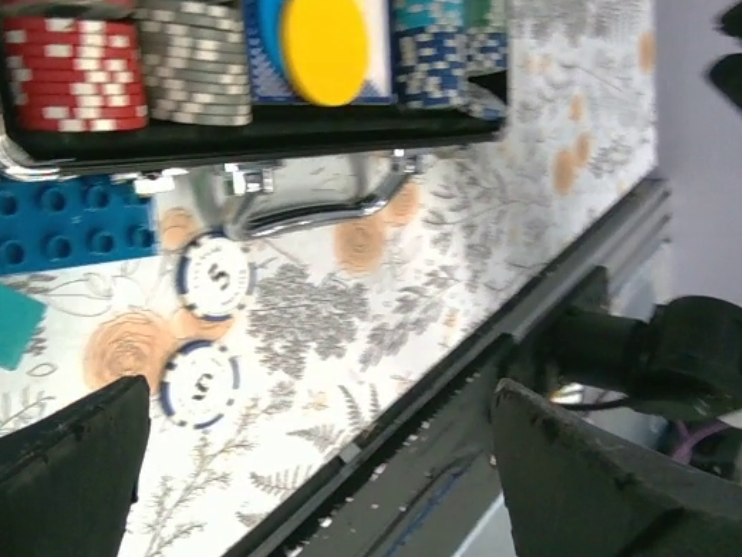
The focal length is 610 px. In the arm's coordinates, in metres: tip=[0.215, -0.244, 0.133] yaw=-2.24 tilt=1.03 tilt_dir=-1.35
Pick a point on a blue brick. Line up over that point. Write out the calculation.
Blue brick: pixel (71, 223)
Going straight down, the gripper lands at: (87, 329)
Offset right in the picture ~ -0.009 m
Offset up in the picture ~ 0.040 m
Picture right, in the arm's axes = (cos(yaw), sin(yaw)) = (cos(-2.24), sin(-2.24)) = (-0.620, -0.784)
Picture up, in the arm's axes = (-sin(yaw), cos(yaw)) = (0.784, -0.620)
Move = offset right * picture right + offset up * picture up = -0.009 * (-0.620, -0.784) + 0.040 * (0.784, -0.620) = (0.037, -0.018) m
Goal = tip + move = (0.215, -0.244) + (0.037, -0.018) = (0.252, -0.262) m
Distance to move = sqrt(0.037**2 + (-0.018)**2) = 0.041 m
Lined up already (within 0.02 m)? 0.041 >= 0.02, so no
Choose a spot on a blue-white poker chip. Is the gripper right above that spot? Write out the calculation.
Blue-white poker chip: pixel (202, 380)
Going straight down, the gripper lands at: (87, 329)
Offset right in the picture ~ 0.052 m
Offset up in the picture ~ -0.029 m
Picture right, in the arm's axes = (cos(yaw), sin(yaw)) = (cos(-2.24), sin(-2.24)) = (-0.620, -0.784)
Picture up, in the arm's axes = (-sin(yaw), cos(yaw)) = (0.784, -0.620)
Move = offset right * picture right + offset up * picture up = 0.052 * (-0.620, -0.784) + (-0.029) * (0.784, -0.620) = (-0.055, -0.023) m
Goal = tip + move = (0.215, -0.244) + (-0.055, -0.023) = (0.160, -0.267) m
Distance to move = sqrt((-0.055)**2 + (-0.023)**2) = 0.060 m
Lined up (within 0.02 m)? 0.060 >= 0.02, so no
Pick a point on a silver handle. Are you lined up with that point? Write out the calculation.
Silver handle: pixel (248, 176)
Going straight down, the gripper lands at: (87, 329)
Offset right in the picture ~ 0.053 m
Offset up in the picture ~ 0.059 m
Picture right, in the arm's axes = (cos(yaw), sin(yaw)) = (cos(-2.24), sin(-2.24)) = (-0.620, -0.784)
Picture up, in the arm's axes = (-sin(yaw), cos(yaw)) = (0.784, -0.620)
Move = offset right * picture right + offset up * picture up = 0.053 * (-0.620, -0.784) + 0.059 * (0.784, -0.620) = (0.013, -0.078) m
Goal = tip + move = (0.215, -0.244) + (0.013, -0.078) = (0.228, -0.322) m
Distance to move = sqrt(0.013**2 + (-0.078)**2) = 0.079 m
Lined up (within 0.02 m)? 0.079 >= 0.02, so no
